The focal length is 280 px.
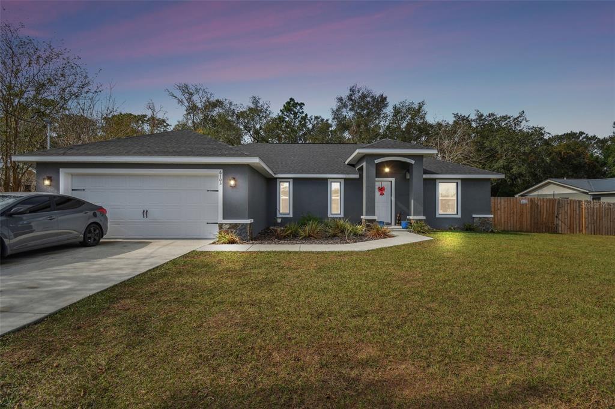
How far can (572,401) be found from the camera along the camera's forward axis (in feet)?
6.48

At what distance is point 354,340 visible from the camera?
9.30ft

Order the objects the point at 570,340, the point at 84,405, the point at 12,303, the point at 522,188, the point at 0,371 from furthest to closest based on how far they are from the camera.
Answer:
1. the point at 522,188
2. the point at 12,303
3. the point at 570,340
4. the point at 0,371
5. the point at 84,405

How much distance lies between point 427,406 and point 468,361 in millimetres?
826

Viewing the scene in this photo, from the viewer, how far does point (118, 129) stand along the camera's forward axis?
19.6 metres

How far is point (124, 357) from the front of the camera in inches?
98.3

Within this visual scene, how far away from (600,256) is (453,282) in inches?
229

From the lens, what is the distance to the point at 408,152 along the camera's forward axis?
11648 millimetres

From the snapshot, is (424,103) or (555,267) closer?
(555,267)

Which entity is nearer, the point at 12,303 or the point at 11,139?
the point at 12,303

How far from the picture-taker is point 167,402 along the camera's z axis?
1.94m

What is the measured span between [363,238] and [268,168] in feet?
15.2

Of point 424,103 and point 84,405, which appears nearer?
point 84,405

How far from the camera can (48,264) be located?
19.1 ft

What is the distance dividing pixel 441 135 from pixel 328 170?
60.8 feet

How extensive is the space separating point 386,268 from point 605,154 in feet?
142

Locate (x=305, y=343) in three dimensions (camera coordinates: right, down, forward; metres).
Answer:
(-0.02, 1.40, 2.77)

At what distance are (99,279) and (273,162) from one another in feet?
32.8

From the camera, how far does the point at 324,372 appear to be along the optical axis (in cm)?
231

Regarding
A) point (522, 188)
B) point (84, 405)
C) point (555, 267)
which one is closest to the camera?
point (84, 405)

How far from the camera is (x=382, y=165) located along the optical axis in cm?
1336

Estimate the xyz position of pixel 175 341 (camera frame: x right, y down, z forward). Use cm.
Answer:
(-133, 139, 279)

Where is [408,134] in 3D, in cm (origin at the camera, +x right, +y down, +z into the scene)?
(1085, -757, 2953)
